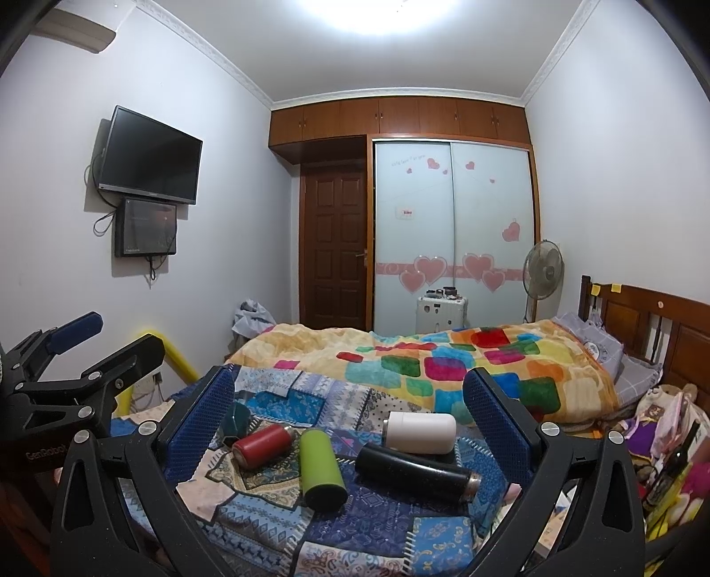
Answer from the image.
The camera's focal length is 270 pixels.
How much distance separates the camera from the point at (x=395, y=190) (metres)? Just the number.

2.265

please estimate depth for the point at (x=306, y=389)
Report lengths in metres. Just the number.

0.787

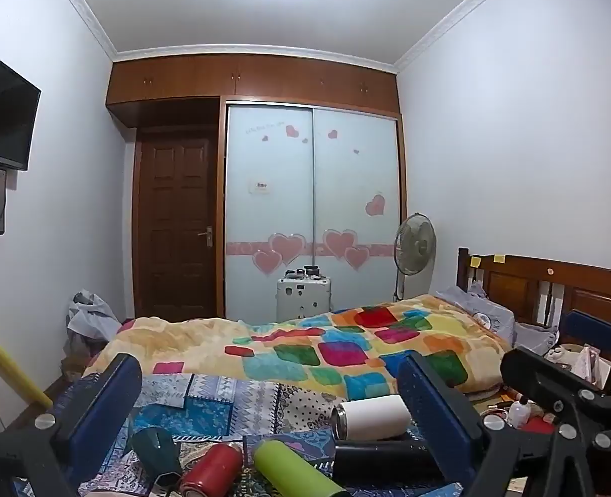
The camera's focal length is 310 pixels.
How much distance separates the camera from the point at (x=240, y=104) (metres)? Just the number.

2.284

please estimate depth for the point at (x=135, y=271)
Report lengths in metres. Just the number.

2.705

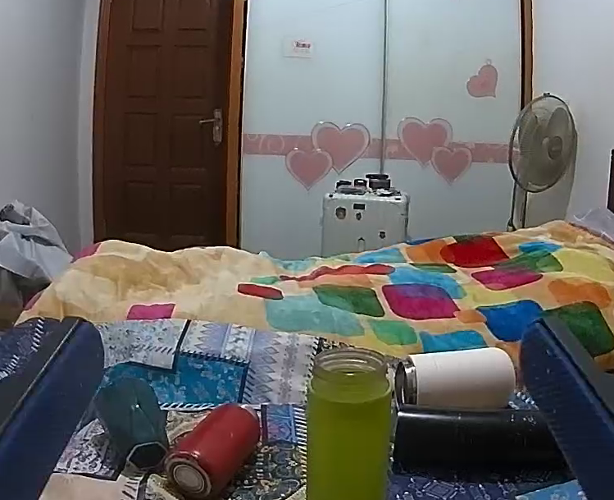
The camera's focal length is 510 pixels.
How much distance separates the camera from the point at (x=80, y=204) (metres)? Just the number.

2.952

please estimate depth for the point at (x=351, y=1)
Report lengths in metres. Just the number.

2.270

